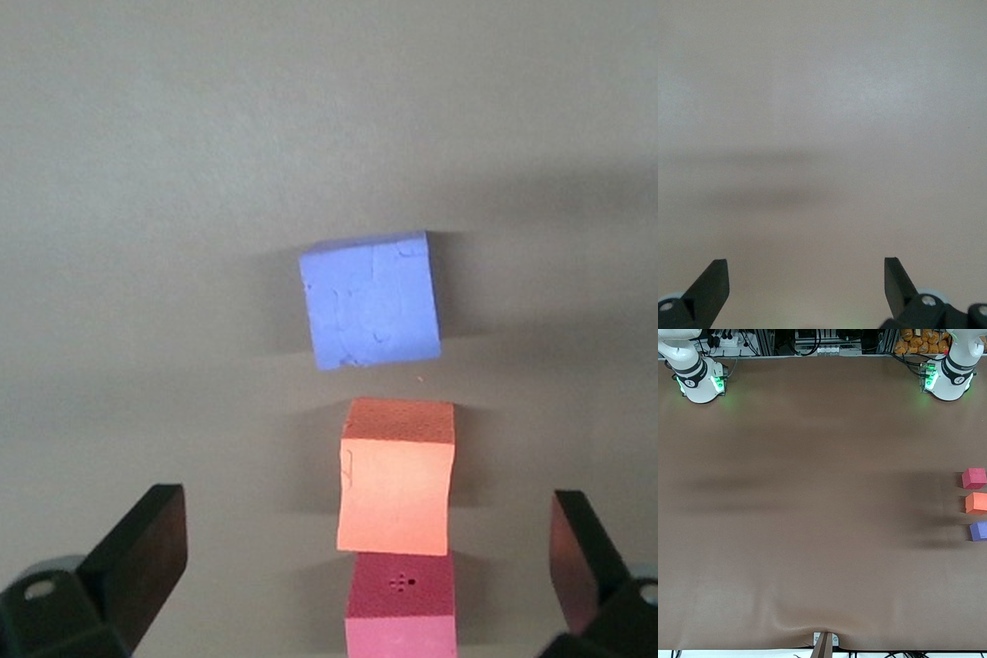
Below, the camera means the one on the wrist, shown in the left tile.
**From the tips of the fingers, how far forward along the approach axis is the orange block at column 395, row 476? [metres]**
About 0.150 metres along the axis.

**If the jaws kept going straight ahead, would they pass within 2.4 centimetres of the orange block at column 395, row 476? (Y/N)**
N

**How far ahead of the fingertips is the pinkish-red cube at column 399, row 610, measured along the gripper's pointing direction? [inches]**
Approximately 6.4 inches.

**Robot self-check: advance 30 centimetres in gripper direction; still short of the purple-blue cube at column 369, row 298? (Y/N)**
N

